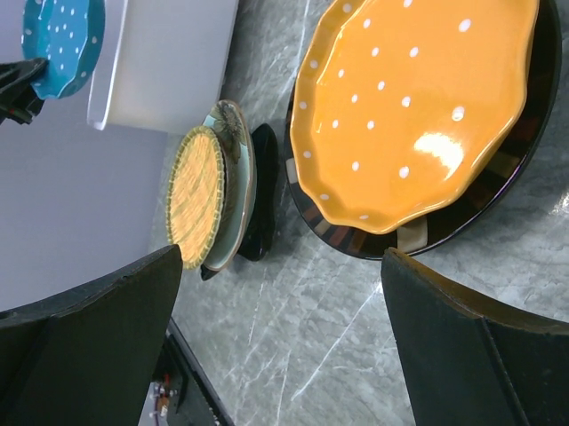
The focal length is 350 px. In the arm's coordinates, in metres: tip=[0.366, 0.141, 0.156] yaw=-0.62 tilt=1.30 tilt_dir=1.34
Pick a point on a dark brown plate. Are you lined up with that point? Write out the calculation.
Dark brown plate: at (437, 226)
Going straight down, the gripper lands at: (458, 267)
Error right in the image ≈ 0.007 m (as if seen from straight overhead; perspective puts the point's pixel left of the landing spot)
Error up in the image ≈ 0.022 m
Image right, in the arm's axes = (cos(yaw), sin(yaw)) = (cos(-0.62), sin(-0.62)) = (0.814, -0.581)
Image up, in the arm's axes = (-sin(yaw), cos(yaw)) = (0.581, 0.814)
Move = error right × image right + error up × image up = 0.007 × (0.814, -0.581) + 0.022 × (0.581, 0.814) = (0.018, 0.014) m
Target = tip + move = (0.366, 0.141) + (0.018, 0.014) = (0.384, 0.155) m
Length of the move = √(0.018² + 0.014²) = 0.023 m
Lined up (within 0.02 m)? 0.023 ≥ 0.02, so no
